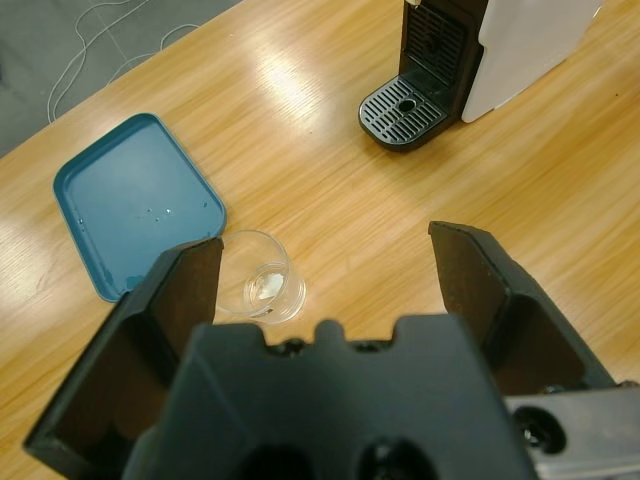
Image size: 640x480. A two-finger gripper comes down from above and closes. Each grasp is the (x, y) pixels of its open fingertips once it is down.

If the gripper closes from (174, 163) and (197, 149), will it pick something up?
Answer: Yes

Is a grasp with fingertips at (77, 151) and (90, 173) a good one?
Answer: Yes

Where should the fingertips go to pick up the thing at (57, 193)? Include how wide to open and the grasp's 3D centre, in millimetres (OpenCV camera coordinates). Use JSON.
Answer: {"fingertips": [[56, 218], [79, 203]], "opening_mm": 36, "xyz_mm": [-337, -63, 382]}

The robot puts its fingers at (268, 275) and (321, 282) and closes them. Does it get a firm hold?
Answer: Yes

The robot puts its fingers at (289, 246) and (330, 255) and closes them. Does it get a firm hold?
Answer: No

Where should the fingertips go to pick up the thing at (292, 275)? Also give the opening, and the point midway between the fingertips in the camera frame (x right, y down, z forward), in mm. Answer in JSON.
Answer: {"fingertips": [[276, 286], [311, 291]], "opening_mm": 38, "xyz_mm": [-34, 30, 304]}

